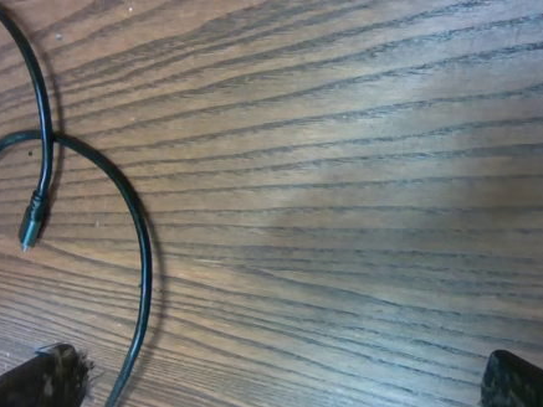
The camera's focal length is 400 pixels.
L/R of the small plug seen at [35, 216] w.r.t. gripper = left
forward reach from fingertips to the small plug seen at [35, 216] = 5.0 in
